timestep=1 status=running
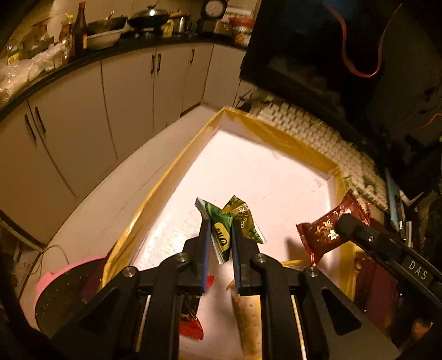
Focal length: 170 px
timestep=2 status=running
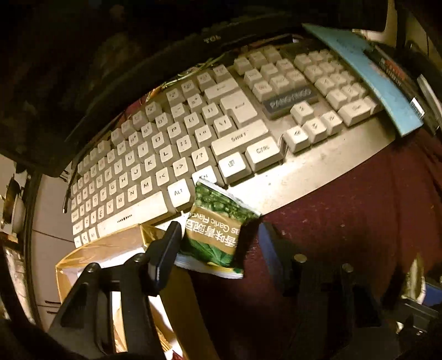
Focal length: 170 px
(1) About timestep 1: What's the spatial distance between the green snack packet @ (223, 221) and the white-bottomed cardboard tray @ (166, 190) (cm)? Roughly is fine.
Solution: 7
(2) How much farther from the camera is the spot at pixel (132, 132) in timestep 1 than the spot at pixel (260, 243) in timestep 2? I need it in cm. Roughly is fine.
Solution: 89
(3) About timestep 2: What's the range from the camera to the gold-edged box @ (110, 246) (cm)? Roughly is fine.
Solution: 13
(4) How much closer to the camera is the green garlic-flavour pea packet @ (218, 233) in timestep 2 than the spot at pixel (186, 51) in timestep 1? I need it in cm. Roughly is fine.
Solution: 86
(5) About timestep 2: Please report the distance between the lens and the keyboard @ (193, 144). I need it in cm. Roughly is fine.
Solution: 14
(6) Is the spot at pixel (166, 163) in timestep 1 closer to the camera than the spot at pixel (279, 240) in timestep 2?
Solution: nope
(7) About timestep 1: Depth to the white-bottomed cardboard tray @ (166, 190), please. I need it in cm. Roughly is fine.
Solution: 16
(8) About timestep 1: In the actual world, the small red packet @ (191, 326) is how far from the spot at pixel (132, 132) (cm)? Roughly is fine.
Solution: 115
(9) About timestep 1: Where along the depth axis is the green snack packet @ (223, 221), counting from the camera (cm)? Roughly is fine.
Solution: 12
